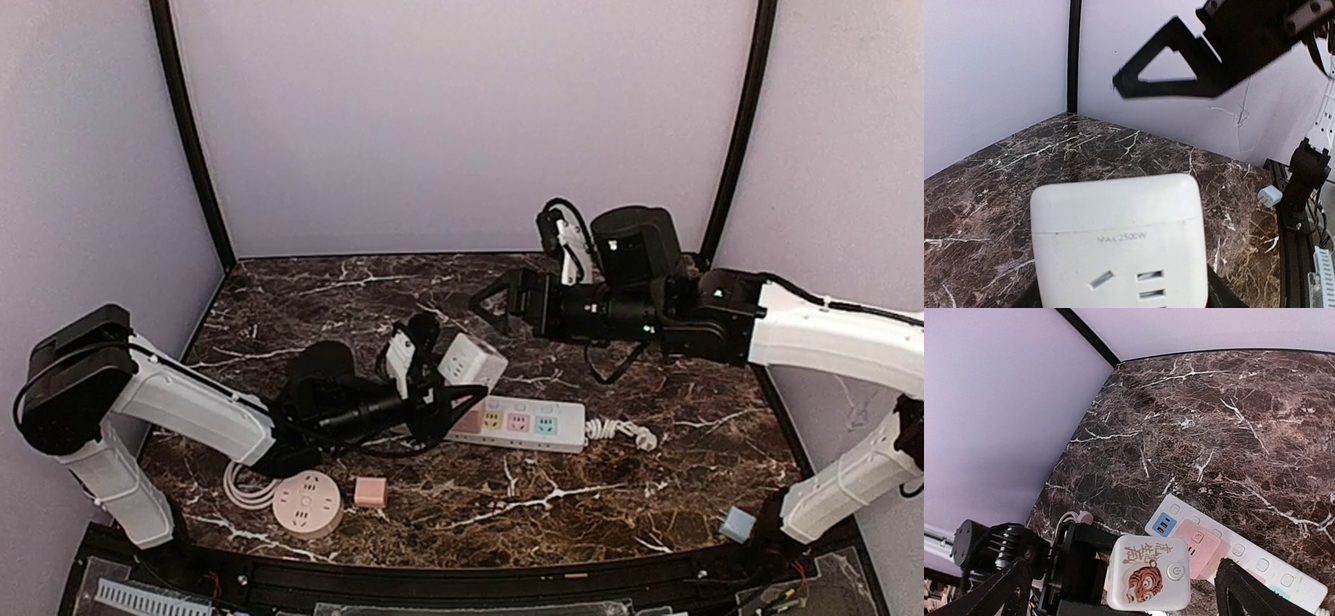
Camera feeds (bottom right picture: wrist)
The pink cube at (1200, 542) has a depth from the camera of 24.2 centimetres.
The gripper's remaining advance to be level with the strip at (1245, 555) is 10.9 centimetres.
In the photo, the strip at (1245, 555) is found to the right of the gripper.
